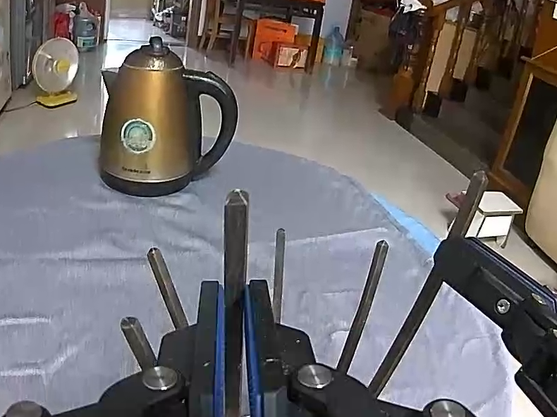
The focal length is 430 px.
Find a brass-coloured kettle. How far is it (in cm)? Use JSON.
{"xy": [150, 154], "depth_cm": 63.5}
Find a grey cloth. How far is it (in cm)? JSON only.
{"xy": [13, 269], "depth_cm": 47.2}
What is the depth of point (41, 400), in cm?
33.0
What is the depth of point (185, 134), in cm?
65.9
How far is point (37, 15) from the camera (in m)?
3.018
